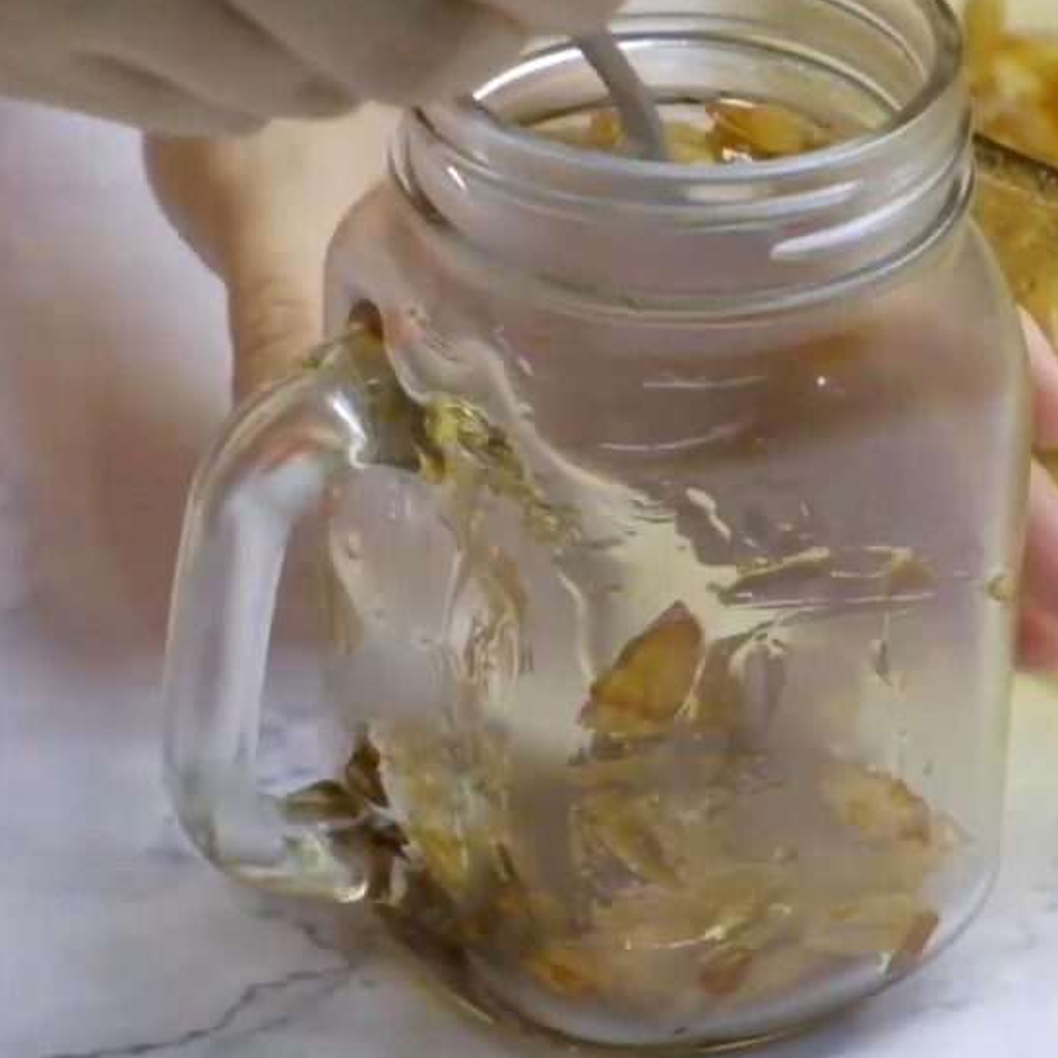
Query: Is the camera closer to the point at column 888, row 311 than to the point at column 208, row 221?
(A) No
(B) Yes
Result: (B) Yes
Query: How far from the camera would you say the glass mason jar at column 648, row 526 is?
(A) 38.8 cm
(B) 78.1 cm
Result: (A) 38.8 cm
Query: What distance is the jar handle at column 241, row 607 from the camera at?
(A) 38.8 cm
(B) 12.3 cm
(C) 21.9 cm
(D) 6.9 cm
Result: (A) 38.8 cm
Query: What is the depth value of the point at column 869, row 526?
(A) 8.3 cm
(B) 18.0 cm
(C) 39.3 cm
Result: (C) 39.3 cm
